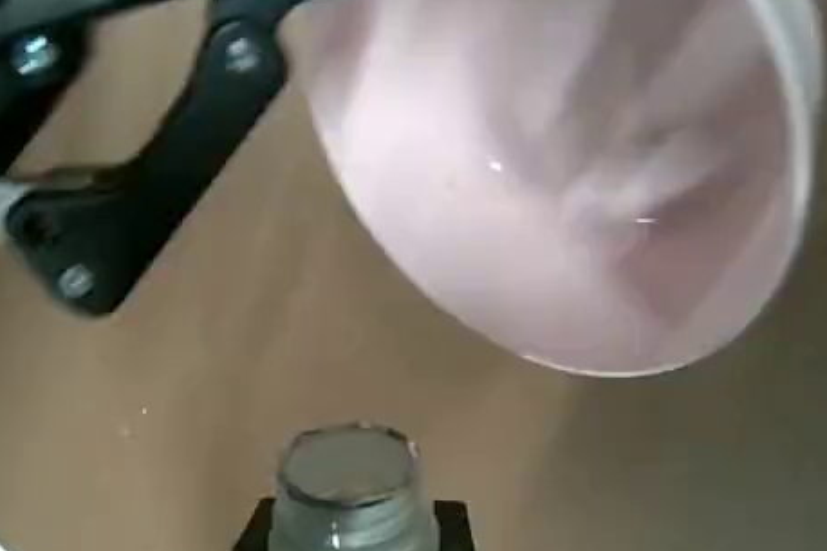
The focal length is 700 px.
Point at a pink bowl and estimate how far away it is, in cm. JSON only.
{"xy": [562, 82], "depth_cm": 22.0}
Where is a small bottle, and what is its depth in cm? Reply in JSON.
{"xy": [353, 546], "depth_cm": 11.9}
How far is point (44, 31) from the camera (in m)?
0.113
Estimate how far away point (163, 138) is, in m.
0.131
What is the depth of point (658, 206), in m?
0.211
